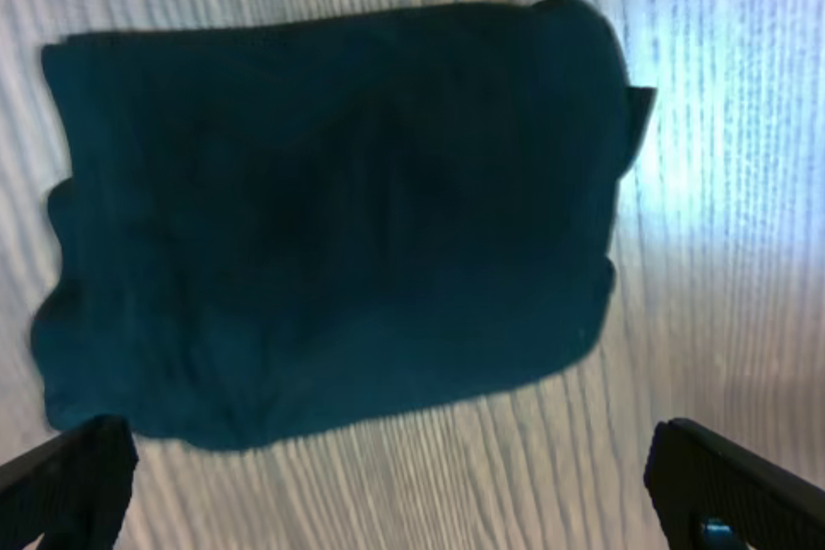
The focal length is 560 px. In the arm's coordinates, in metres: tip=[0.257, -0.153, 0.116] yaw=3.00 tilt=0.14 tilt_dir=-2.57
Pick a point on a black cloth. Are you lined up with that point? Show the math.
Black cloth: pixel (332, 208)
Where the gripper would land: (362, 256)
Gap right in the picture ≈ -0.009 m
Gap up in the picture ≈ 0.015 m
Picture right, in the arm's axes = (cos(yaw), sin(yaw)) = (cos(3.00), sin(3.00)) = (-0.990, 0.141)
Picture up, in the arm's axes = (-sin(yaw), cos(yaw)) = (-0.141, -0.990)
Move = gap right · picture right + gap up · picture up = -0.009 · (-0.990, 0.141) + 0.015 · (-0.141, -0.990) = (0.007, -0.016) m
New position = tip + move = (0.257, -0.153) + (0.007, -0.016) = (0.264, -0.169) m
Distance to move = √(0.007² + (-0.016)²) = 0.017 m
Lined up (within 0.02 m)? 0.017 < 0.02, so yes
